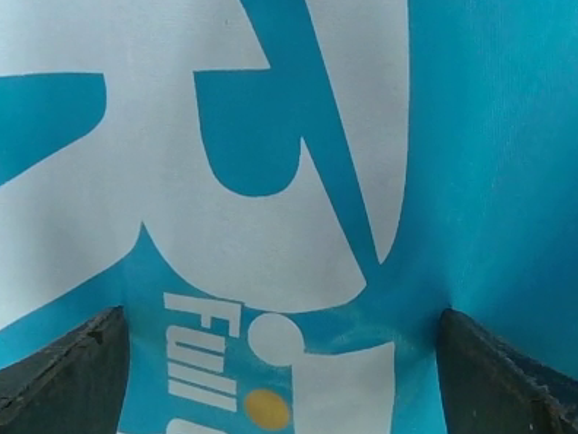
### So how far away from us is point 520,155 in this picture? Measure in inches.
4.8 in

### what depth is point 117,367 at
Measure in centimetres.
13.7 cm

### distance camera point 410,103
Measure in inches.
4.8 in

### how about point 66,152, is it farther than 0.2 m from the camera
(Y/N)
N

